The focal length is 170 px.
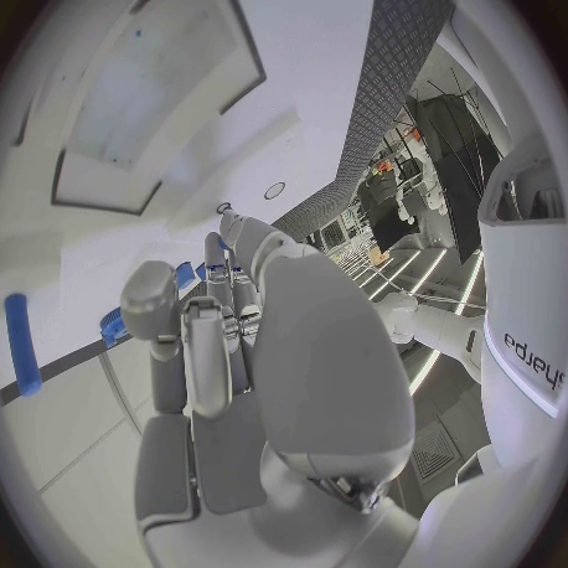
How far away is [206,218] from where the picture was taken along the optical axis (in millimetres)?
121

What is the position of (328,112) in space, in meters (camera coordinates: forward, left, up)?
(0.087, -0.030, 0.092)

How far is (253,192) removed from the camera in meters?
0.131

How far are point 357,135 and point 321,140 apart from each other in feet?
0.207

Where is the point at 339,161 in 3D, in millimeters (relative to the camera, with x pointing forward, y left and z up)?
(174, -66, 117)

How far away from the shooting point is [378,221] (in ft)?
7.396

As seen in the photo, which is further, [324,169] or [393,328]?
[393,328]

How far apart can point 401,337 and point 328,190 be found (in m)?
0.376

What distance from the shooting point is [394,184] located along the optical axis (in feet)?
4.485

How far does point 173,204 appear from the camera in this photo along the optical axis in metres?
0.084

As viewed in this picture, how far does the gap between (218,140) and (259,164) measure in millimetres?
39

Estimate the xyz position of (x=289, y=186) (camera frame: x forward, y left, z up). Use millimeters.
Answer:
(159, -6, 79)

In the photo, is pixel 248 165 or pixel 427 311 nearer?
pixel 248 165

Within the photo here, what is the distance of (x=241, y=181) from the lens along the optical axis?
0.107 m

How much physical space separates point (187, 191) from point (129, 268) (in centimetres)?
7.9

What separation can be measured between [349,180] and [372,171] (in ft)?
4.724

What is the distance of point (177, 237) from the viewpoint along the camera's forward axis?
11.7 centimetres

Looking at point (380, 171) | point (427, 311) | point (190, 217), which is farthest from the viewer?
point (380, 171)

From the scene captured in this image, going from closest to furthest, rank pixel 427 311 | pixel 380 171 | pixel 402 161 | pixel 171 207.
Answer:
pixel 171 207 → pixel 427 311 → pixel 380 171 → pixel 402 161

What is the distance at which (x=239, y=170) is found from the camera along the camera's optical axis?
0.096 m

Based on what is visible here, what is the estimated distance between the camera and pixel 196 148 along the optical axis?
2.42 inches

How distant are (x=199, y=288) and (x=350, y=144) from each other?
322 mm

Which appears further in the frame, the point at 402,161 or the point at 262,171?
the point at 402,161
